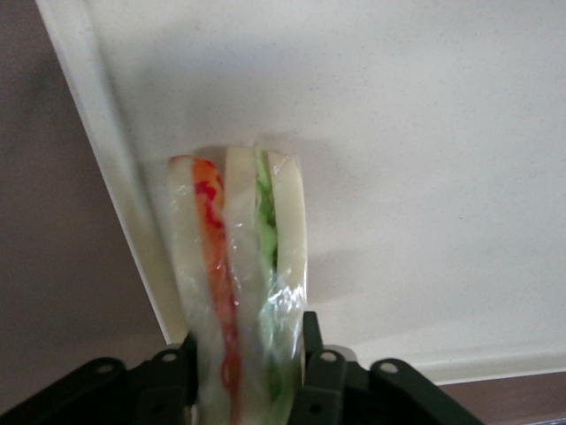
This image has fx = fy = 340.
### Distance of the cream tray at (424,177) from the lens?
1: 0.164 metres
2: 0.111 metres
1

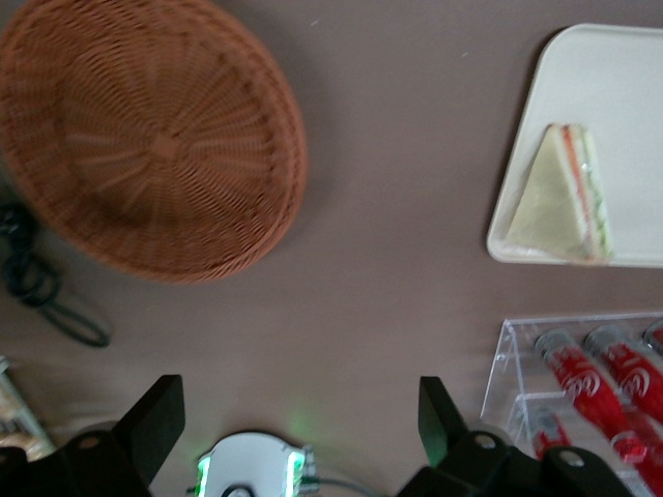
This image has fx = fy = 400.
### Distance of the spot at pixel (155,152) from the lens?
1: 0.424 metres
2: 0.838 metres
1

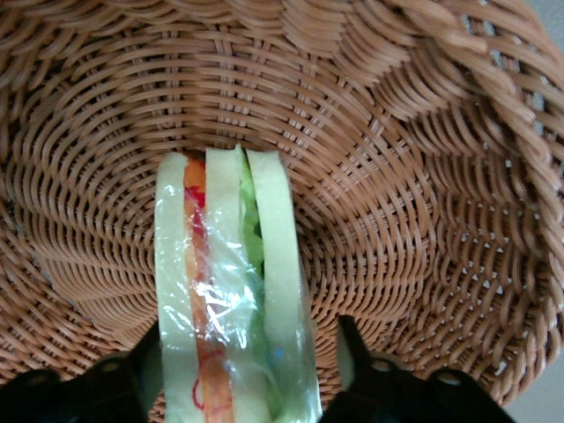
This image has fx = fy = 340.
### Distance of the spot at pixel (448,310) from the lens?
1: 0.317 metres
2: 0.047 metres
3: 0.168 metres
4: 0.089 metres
3

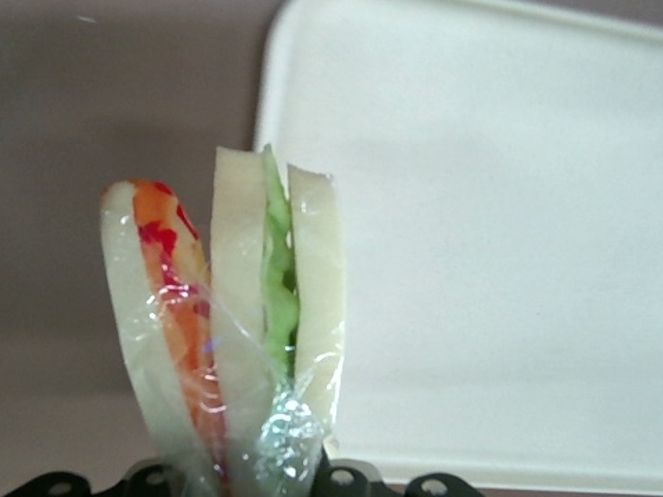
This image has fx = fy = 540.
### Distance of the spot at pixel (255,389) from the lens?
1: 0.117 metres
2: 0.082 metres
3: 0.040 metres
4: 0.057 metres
1

